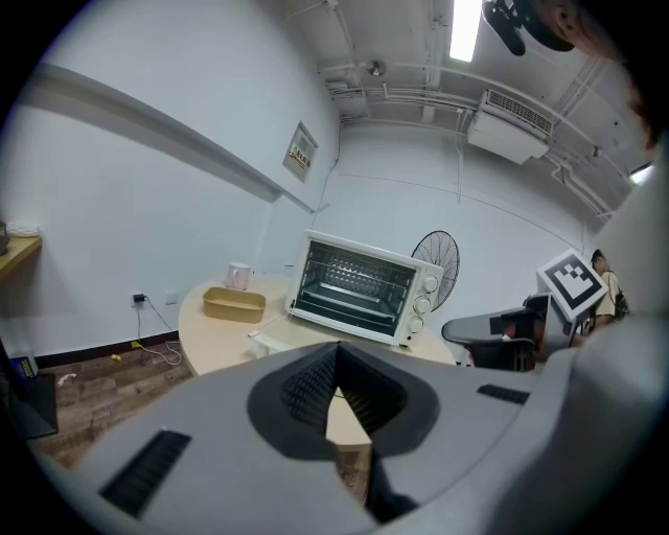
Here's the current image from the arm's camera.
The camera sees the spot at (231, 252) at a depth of 1.19m.
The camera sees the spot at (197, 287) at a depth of 0.42m.
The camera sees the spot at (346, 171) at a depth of 1.96m.
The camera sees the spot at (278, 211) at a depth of 1.48m.
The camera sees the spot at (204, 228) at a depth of 0.91m.
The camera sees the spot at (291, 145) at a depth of 1.28m.
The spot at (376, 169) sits 1.84m from the camera.
